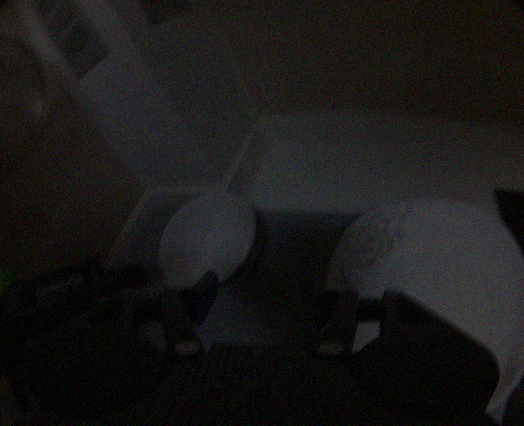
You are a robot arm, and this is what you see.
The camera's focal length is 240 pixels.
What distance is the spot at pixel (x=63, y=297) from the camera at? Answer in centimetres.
10.7 centimetres
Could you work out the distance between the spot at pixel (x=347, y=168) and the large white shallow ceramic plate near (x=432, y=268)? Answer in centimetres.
18.1 centimetres
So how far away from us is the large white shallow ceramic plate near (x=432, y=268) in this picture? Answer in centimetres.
18.7 centimetres
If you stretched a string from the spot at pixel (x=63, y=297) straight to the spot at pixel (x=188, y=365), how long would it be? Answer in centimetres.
11.6 centimetres
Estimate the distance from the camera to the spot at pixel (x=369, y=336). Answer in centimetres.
16.1 centimetres
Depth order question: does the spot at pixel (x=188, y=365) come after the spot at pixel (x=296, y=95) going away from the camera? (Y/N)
N
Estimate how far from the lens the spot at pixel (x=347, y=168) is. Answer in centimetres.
31.9 centimetres
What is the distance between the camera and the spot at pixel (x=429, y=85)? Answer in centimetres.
22.8 centimetres
